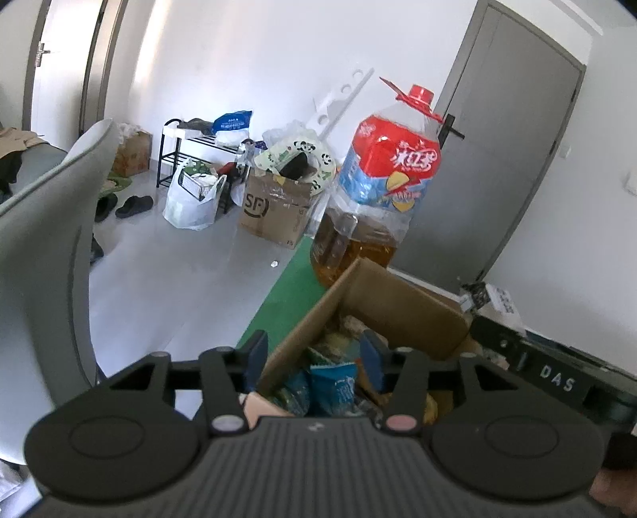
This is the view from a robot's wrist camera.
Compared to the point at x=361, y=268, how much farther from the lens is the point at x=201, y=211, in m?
~1.31 m
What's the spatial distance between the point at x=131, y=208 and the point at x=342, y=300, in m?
~1.73 m
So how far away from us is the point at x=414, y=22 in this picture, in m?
~1.24 m
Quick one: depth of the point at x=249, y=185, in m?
~1.66 m
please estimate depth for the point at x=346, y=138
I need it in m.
~1.71 m
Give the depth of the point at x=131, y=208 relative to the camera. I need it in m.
~1.55 m
